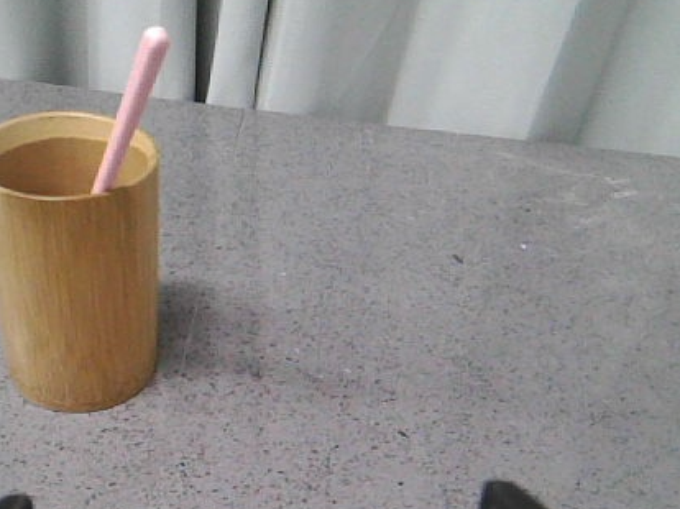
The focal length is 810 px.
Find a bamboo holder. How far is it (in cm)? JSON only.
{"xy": [71, 255], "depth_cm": 34.6}
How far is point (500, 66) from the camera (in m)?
0.67
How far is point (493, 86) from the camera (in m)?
0.68
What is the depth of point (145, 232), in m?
0.37
